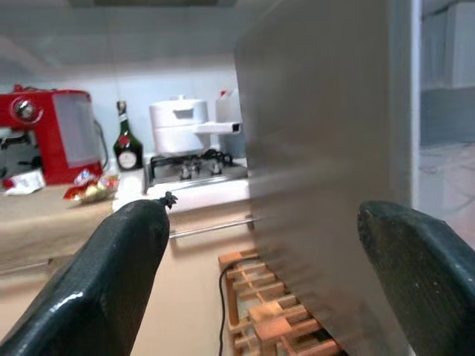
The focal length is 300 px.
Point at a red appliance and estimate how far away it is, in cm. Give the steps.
Pixel: (58, 115)
Edge pixels: (44, 90), (55, 183)
Size in pixels = √((55 - 44)² + (183 - 90)²) = 94 px
Real size ≈ 26.5 cm
Depth = focal length × real size / size in pixels = 300 × 26.5 / 94 = 84.6 cm
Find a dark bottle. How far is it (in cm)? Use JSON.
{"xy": [128, 147], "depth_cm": 101.6}
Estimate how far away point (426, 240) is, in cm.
6.8
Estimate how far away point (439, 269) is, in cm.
6.4
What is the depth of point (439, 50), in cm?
41.1
